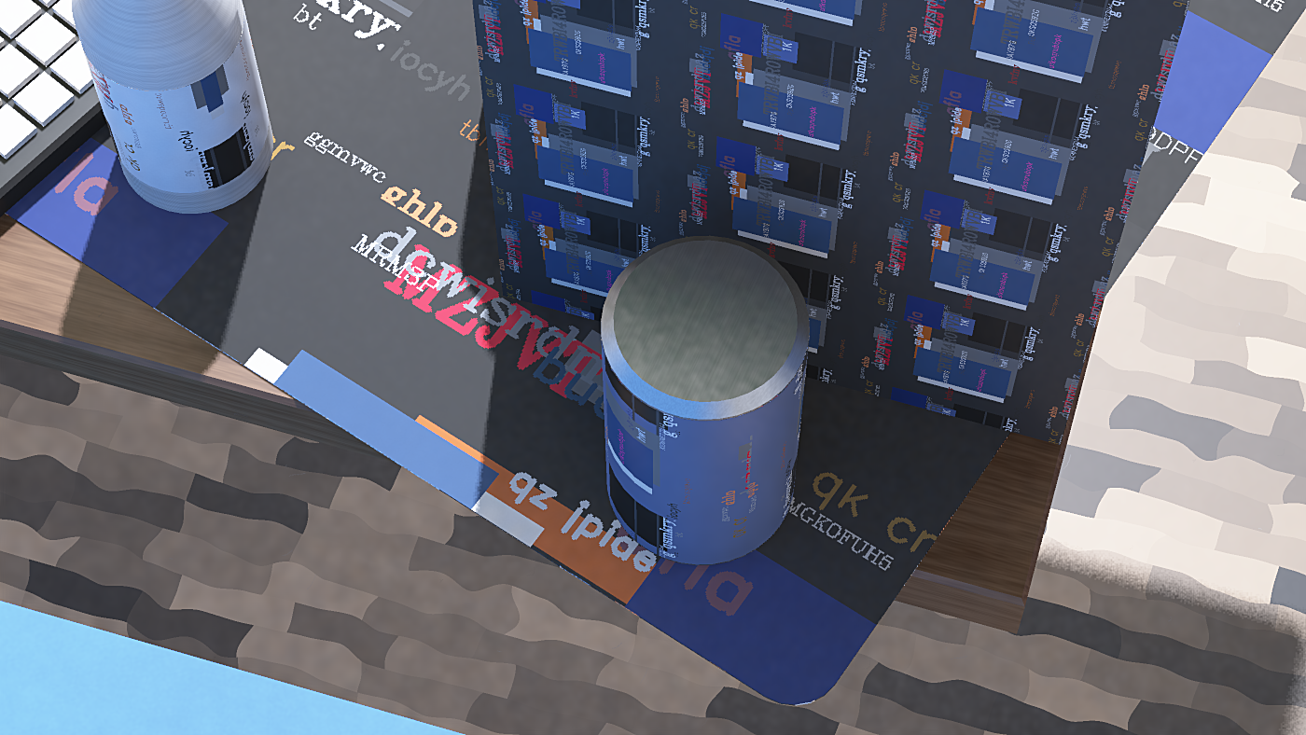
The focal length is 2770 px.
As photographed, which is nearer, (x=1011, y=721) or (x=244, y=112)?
(x=244, y=112)

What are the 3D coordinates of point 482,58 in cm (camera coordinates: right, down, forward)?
(-5.4, -9.8, 87.7)

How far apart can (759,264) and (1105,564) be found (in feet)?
2.943

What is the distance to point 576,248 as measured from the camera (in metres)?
0.967

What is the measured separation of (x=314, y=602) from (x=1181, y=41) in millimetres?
818

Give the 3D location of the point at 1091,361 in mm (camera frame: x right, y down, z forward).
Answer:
(284, -4, 1795)

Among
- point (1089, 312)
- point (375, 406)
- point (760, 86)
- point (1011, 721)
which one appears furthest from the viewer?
point (1011, 721)

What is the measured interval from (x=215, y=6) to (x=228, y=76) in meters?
0.032

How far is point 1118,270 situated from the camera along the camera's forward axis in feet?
3.347

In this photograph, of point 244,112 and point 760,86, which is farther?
point 244,112

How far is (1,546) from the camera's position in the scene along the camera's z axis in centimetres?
173.7

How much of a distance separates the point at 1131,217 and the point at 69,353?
0.395 m

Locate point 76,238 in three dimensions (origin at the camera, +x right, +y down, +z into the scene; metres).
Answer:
(-0.214, -0.048, 1.027)

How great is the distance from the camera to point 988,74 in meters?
0.801

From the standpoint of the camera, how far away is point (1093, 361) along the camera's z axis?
1795 mm

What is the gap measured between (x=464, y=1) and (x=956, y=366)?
256 mm

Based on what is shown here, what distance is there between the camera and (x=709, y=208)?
3.004ft

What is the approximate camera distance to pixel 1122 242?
102.6 cm

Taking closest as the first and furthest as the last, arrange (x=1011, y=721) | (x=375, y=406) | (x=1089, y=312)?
(x=1089, y=312) → (x=375, y=406) → (x=1011, y=721)

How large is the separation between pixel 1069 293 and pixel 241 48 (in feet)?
0.993

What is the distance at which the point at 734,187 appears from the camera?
0.899 meters

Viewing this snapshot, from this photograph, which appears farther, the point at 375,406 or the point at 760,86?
the point at 375,406

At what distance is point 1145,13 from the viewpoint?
0.755m
